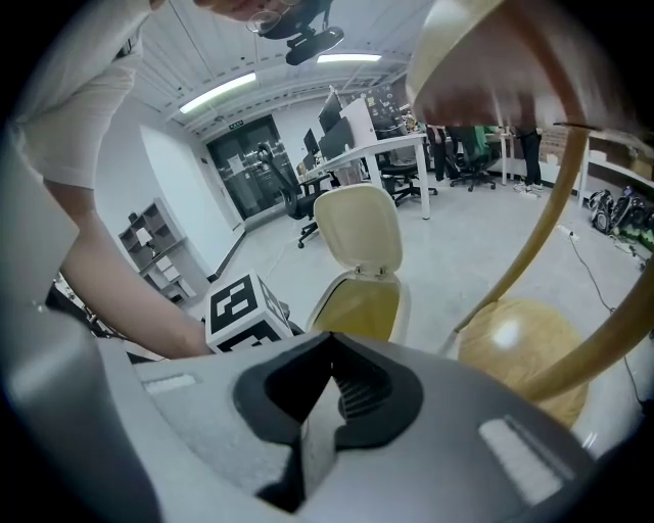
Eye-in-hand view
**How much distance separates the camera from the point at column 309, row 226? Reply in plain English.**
The point at column 309, row 226 is at a depth of 1.945 m.

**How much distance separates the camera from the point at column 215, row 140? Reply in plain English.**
The point at column 215, row 140 is at a depth of 2.872 m.

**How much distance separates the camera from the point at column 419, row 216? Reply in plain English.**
The point at column 419, row 216 is at a depth of 1.444 m.

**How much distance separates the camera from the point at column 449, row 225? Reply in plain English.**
The point at column 449, row 225 is at a depth of 1.136 m.

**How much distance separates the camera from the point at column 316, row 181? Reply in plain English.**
The point at column 316, row 181 is at a depth of 1.317 m.

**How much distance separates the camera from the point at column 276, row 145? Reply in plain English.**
The point at column 276, row 145 is at a depth of 3.437 m.

